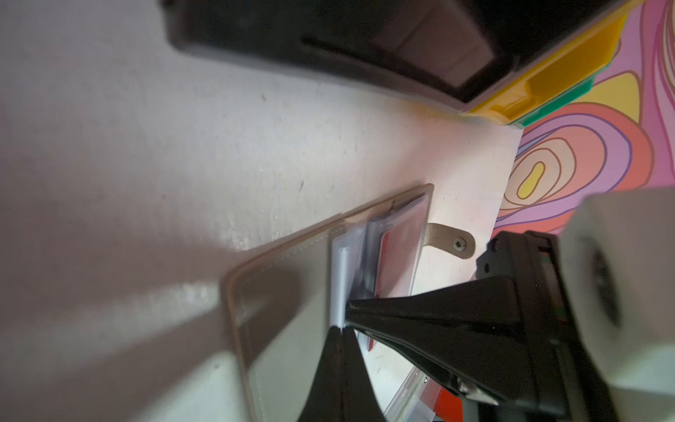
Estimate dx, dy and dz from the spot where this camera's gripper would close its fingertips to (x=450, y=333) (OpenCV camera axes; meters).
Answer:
(0.051, 0.002, 0.013)

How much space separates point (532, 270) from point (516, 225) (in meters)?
0.668

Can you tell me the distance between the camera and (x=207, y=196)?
64 mm

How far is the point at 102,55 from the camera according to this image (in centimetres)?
4.3

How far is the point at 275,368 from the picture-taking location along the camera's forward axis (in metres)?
0.107

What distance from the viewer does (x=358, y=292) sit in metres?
0.137

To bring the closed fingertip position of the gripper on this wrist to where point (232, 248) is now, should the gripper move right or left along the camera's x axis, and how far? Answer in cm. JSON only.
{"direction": "left", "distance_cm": 3.3}

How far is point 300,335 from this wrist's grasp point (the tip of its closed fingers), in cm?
2.8

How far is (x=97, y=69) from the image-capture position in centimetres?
4.3

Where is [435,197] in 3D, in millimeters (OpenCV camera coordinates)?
(87, -9, 213)

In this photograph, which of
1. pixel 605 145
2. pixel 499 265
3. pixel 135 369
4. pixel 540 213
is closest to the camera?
pixel 135 369

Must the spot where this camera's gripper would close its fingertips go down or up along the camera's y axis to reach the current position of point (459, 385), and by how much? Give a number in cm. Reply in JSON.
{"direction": "down", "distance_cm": 3.7}

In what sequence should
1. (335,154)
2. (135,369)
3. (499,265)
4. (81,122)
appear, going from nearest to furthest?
(81,122)
(135,369)
(335,154)
(499,265)

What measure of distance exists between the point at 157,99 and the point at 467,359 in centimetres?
13.3

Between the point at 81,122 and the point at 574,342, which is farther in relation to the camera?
the point at 574,342

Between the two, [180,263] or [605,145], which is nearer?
[180,263]

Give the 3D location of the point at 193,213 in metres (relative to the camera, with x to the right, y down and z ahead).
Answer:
(-0.039, 0.001, 0.063)

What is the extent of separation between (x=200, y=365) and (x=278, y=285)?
0.034m

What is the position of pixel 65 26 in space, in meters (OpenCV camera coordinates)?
(-0.046, -0.029, 0.040)

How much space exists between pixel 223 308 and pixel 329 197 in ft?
0.179

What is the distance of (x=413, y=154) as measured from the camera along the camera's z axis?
15.2 cm

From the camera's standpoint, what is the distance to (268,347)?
0.101m

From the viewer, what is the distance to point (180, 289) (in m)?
0.067

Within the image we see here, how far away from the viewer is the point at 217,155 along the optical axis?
62mm

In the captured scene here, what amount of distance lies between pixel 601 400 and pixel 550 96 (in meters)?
0.176

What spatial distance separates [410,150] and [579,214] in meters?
0.097

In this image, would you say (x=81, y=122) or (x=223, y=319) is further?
(x=223, y=319)
